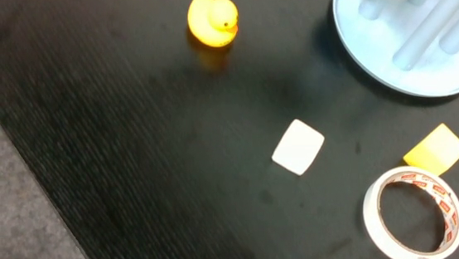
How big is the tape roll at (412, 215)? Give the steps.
Real size ≈ 9.3 cm
Edge pixels: (377, 180), (451, 254)
Size in pixels = √((451 - 377)² + (254 - 180)²) = 105 px
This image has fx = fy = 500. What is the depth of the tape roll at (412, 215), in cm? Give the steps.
Distance from the camera = focal length · real size / size in pixels = 500 · 9.3 / 105 = 44.3 cm
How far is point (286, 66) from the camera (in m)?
0.519
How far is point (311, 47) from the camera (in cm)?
53.8
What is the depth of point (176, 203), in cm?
43.1
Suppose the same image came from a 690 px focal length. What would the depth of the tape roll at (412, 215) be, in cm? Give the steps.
Distance from the camera = focal length · real size / size in pixels = 690 · 9.3 / 105 = 61.1 cm
